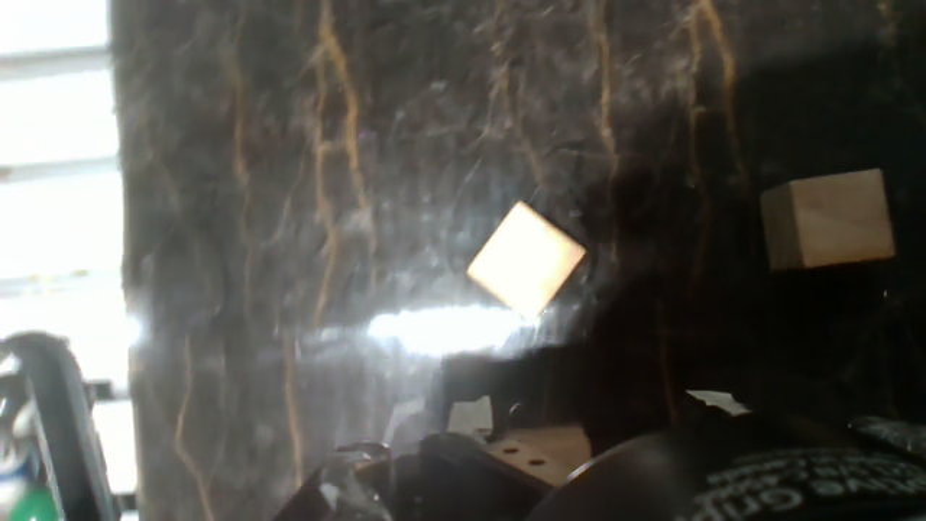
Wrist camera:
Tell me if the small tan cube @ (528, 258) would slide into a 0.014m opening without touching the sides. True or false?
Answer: False
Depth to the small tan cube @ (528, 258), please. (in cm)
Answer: 22.6
